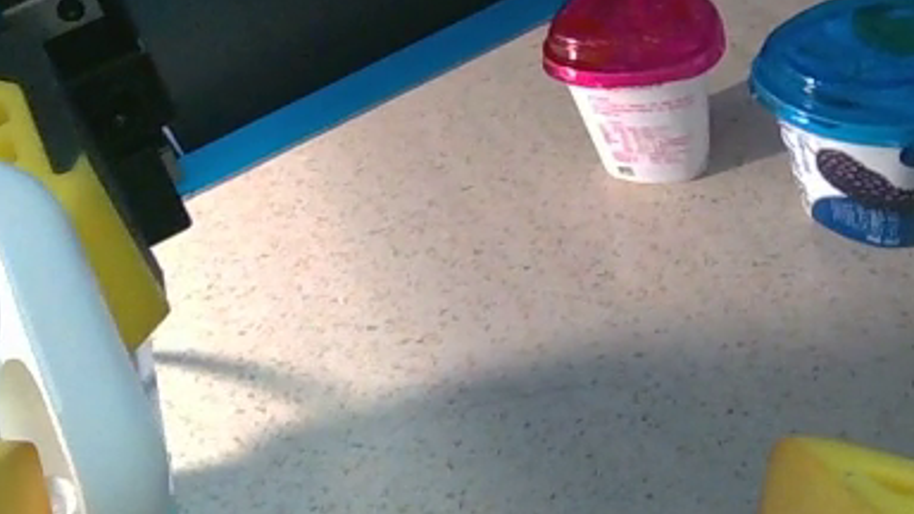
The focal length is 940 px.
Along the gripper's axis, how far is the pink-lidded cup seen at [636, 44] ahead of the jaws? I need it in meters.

Around 0.410 m forward.

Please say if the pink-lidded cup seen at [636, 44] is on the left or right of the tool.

Going by the photo, right.

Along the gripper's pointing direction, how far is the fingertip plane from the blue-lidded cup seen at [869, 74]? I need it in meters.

0.328 m along the approach axis.

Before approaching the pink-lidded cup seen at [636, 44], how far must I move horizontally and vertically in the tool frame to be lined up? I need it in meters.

Aligning the claw with the pink-lidded cup seen at [636, 44] in the gripper's own frame takes 0.131 m right and 0.104 m down.

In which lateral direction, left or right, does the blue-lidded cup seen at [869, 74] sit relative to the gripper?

It's right for the blue-lidded cup seen at [869, 74].

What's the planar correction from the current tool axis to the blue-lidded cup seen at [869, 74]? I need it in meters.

It's 0.218 m right and 0.088 m down in the gripper's frame.

